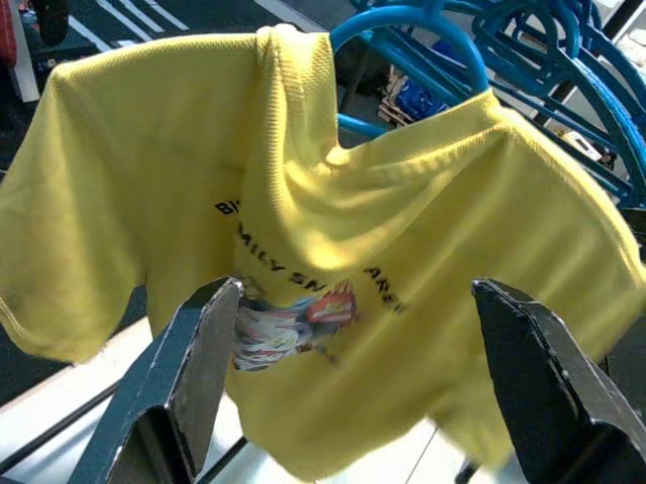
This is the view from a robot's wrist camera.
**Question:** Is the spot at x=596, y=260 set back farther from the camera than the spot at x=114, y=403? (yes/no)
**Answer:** Yes.

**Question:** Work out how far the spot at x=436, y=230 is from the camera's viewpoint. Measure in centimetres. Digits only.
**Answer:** 24.0

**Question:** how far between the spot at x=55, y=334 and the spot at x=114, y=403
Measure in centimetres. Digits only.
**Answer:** 28.3

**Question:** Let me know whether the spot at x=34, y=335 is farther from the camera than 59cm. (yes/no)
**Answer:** No.

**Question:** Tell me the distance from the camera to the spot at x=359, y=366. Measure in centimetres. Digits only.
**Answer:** 36.7

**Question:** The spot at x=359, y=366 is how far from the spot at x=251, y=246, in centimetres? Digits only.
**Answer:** 17.0

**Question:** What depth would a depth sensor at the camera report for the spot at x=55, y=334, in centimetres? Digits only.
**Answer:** 29.7

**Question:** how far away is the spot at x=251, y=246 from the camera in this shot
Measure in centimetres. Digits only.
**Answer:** 26.4

